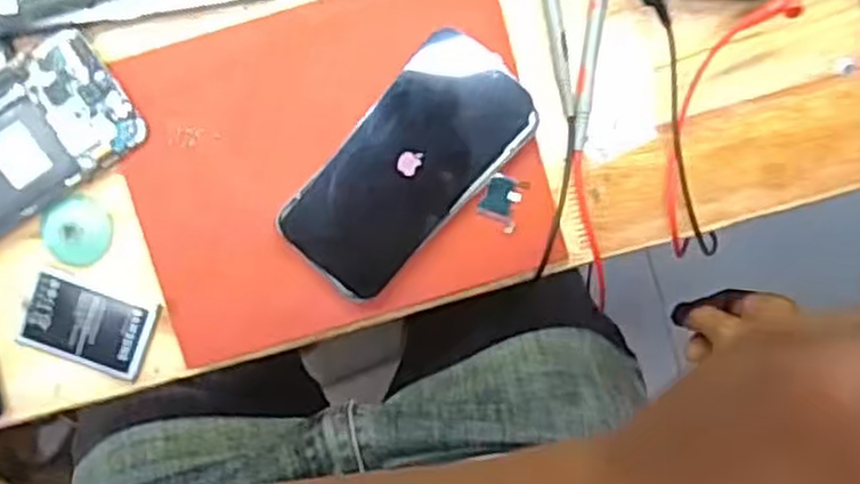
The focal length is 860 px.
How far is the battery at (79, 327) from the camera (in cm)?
53.6
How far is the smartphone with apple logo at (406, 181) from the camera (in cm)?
51.6
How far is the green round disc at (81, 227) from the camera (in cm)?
53.0
